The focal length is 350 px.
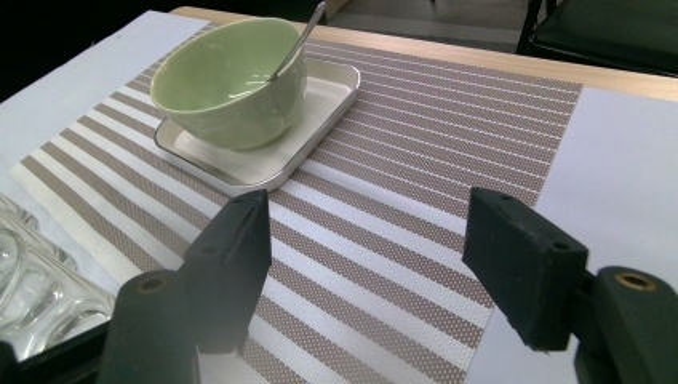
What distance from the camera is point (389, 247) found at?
0.697ft

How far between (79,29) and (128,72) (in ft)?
3.018

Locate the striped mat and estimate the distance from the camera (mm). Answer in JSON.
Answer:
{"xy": [414, 184], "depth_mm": 237}

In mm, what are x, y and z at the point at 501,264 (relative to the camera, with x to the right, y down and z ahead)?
(40, 18, 84)

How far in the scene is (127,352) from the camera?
0.163ft

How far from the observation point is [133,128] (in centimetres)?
35.4

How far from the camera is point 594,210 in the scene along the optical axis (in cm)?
20.0

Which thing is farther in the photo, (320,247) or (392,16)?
(392,16)

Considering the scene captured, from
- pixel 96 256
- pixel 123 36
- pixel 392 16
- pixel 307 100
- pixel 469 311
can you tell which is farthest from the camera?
pixel 392 16

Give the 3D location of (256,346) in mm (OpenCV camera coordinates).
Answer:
(-45, 87, 192)

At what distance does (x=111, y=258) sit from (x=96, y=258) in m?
0.013

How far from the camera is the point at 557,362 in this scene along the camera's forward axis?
0.159m

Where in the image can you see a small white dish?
(309, 109)

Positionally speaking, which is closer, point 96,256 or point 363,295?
point 363,295

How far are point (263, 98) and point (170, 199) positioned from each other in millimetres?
119

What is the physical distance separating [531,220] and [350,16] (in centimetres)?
197.2

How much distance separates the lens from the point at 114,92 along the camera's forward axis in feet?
1.359

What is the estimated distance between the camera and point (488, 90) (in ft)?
0.920

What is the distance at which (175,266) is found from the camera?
237mm
